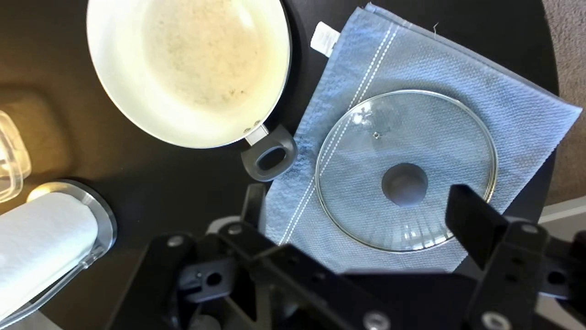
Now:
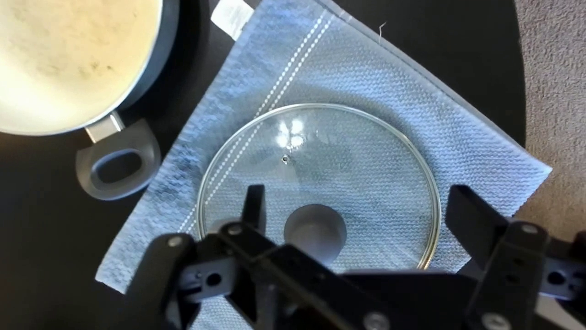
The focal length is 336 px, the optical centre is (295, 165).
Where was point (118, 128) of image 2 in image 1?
[265, 134]
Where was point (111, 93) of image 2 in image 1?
[247, 110]
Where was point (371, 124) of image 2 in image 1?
[436, 99]
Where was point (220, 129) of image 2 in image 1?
[325, 121]
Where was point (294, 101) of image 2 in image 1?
[376, 93]
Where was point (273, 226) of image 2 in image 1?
[370, 183]
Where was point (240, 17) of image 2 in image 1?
[330, 39]
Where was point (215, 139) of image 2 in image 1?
[321, 129]
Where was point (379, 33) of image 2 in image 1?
[434, 31]
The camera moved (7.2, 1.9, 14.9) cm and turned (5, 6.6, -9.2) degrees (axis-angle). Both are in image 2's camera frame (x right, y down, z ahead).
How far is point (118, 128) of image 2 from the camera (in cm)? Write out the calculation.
In image 1: (265, 134)
Lens distortion: small
With the camera's turn undone = (265, 134) rotated by (-5, -6.6, 9.2) degrees = (229, 155)
Parallax in x = 229 - 118 = 111 px
Pixels from centre = 229 - 295 = -66 px
Depth = (focal length × move right - pixels from centre × move ahead) / parallax = (336 × 7.2 - (-66) × 14.9) / 111 = (2419.2 - (-983.4)) / 111 = 3402.6 / 111 = 30.7 cm
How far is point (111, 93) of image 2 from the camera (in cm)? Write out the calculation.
In image 1: (247, 110)
Lens distortion: small
With the camera's turn undone = (247, 110) rotated by (-5, -6.6, 9.2) degrees = (215, 129)
Parallax in x = 215 - 111 = 104 px
Pixels from centre = 215 - 295 = -80 px
Depth = (focal length × move right - pixels from centre × move ahead) / parallax = (336 × 7.2 - (-80) × 14.9) / 104 = (2419.2 - (-1192)) / 104 = 3611.2 / 104 = 34.7 cm
